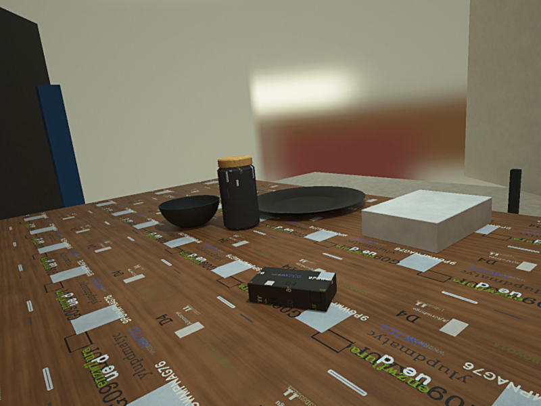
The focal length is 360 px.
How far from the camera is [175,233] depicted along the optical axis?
65.9cm

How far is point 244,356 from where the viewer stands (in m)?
0.29

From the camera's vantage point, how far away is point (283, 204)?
2.584 feet

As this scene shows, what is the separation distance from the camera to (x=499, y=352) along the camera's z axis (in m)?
0.27

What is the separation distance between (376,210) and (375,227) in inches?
1.01

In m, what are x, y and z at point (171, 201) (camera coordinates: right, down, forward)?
(-0.202, -0.002, 0.731)

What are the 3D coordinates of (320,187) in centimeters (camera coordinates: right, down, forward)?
(12.2, -3.9, 87.0)

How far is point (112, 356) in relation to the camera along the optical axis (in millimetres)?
310

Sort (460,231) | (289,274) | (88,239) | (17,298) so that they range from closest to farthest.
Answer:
(289,274), (17,298), (460,231), (88,239)

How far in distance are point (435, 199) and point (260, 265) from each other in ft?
0.99

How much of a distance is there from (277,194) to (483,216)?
0.44 metres

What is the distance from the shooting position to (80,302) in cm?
41.8

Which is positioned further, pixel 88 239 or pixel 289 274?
pixel 88 239

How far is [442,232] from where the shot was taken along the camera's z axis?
0.46m

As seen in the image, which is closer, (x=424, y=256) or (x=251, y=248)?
(x=424, y=256)

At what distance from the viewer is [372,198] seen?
2.556 ft

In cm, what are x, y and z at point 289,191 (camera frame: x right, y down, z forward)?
(4.5, -2.7, 86.5)

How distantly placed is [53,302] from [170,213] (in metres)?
0.26

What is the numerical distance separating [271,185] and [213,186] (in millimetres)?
198

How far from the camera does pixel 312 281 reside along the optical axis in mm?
368

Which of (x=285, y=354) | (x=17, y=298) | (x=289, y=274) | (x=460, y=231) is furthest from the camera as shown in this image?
(x=460, y=231)

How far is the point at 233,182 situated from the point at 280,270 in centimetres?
25.0

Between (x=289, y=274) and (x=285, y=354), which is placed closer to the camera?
(x=285, y=354)
